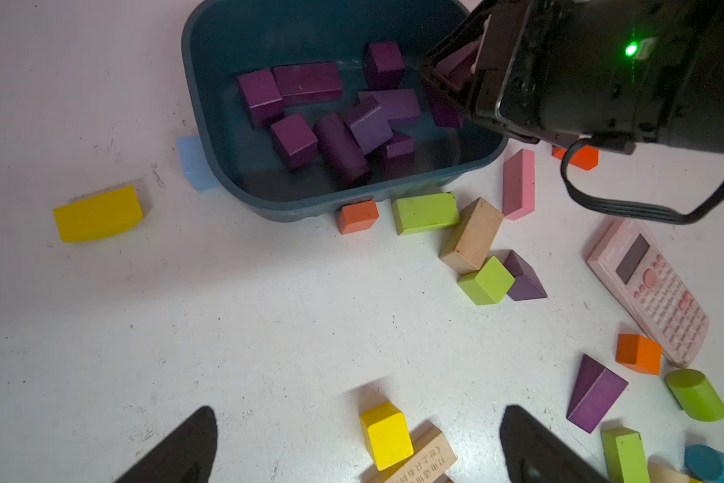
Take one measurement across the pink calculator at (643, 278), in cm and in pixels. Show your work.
Physical span ≈ 15.2 cm
Edge pixels: (606, 231), (700, 348)
Span in pixels = √((700 − 606)² + (348 − 231)²) = 150 px
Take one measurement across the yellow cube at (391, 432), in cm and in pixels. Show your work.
Physical span ≈ 3.2 cm
Edge pixels: (366, 444), (406, 426)
Span in pixels = √((406 − 366)² + (444 − 426)²) = 44 px
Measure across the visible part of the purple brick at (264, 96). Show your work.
Physical span ≈ 2.9 cm
Edge pixels: (245, 104), (279, 91)
Span in pixels = √((279 − 245)² + (104 − 91)²) = 36 px
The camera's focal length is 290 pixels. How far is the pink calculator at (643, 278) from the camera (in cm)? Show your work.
Depth = focal length × physical span ÷ span in pixels = 290 × 15.2 ÷ 150 = 29.4 cm
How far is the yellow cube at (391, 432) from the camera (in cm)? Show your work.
Depth = focal length × physical span ÷ span in pixels = 290 × 3.2 ÷ 44 = 21.1 cm
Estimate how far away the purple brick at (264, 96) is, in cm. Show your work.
Depth = focal length × physical span ÷ span in pixels = 290 × 2.9 ÷ 36 = 23.4 cm
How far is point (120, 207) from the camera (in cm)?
21.7
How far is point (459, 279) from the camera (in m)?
0.278
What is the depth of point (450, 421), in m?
0.254
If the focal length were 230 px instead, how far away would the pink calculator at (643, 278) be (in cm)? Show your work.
Depth = focal length × physical span ÷ span in pixels = 230 × 15.2 ÷ 150 = 23.3 cm
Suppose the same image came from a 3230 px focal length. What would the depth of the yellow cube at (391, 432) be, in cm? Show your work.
Depth = focal length × physical span ÷ span in pixels = 3230 × 3.2 ÷ 44 = 234.9 cm
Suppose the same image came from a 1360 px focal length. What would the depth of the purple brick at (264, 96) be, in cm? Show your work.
Depth = focal length × physical span ÷ span in pixels = 1360 × 2.9 ÷ 36 = 109.6 cm
